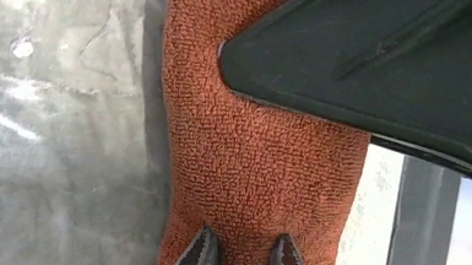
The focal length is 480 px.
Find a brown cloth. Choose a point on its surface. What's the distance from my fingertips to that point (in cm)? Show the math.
Where the fingertips would meet: pixel (248, 242), depth ~ 14.9 cm
Brown cloth: pixel (260, 172), depth ~ 13.2 cm
Ahead = object depth - fingertip depth = 13.2 - 14.9 = -1.7 cm
Right of the fingertips ~ 0.4 cm
Down from the fingertips ~ -2.1 cm
Total distance = sqrt(ahead**2 + right**2 + down**2) = sqrt((-1.7)**2 + 0.4**2 + (-2.1)**2) = 2.7 cm
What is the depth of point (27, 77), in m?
0.120
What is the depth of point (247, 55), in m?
0.125
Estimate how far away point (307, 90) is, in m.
0.120
